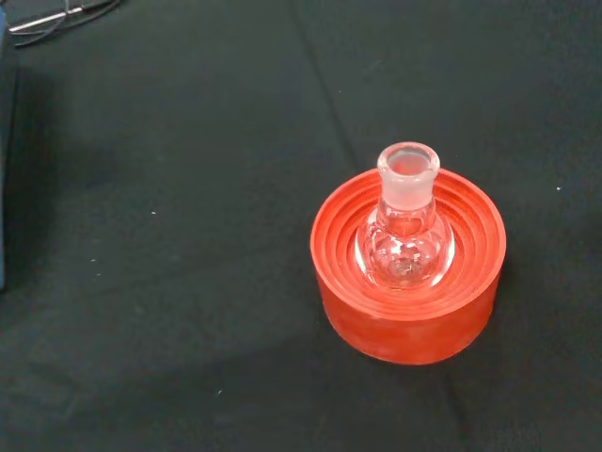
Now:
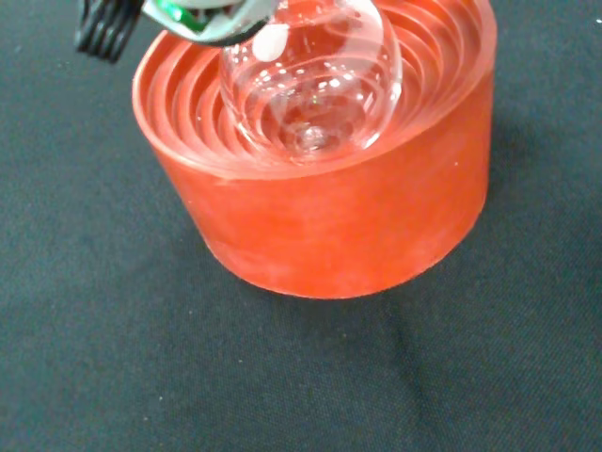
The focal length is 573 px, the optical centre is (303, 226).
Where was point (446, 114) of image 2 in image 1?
[482, 291]
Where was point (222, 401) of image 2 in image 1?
[360, 420]
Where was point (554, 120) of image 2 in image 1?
[530, 258]
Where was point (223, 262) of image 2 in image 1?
[348, 340]
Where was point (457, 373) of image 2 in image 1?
[481, 408]
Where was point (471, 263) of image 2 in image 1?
[486, 347]
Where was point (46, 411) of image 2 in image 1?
[264, 423]
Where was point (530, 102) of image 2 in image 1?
[517, 244]
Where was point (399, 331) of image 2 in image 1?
[450, 385]
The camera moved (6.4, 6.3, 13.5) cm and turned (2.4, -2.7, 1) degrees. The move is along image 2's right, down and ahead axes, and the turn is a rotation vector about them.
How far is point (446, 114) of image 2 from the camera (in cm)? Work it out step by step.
In image 1: (482, 291)
Lens distortion: small
Without the rotation = (482, 291) rotated by (-2.4, 2.7, -1) degrees = (515, 313)
Parallax in y = 313 - 114 = 199 px
Pixels from centre = 313 - 226 = 87 px
Depth = (focal length * move down - pixels from centre * move ahead) / parallax = (573 * 6.3 - 87 * 13.5) / 199 = (3609.9 - 1174.5) / 199 = 2435.4 / 199 = 12.2 cm
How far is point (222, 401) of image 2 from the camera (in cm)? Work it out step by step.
In image 1: (360, 420)
Lens distortion: small
Without the rotation = (360, 420) rotated by (-2.4, 2.7, -1) degrees = (392, 447)
Parallax in x = 392 - 222 = 170 px
Pixels from centre = 392 - 303 = 89 px
Depth = (focal length * move right - pixels from centre * move ahead) / parallax = (573 * 6.4 - 89 * 13.5) / 170 = (3667.2 - 1201.5) / 170 = 2465.7 / 170 = 14.5 cm
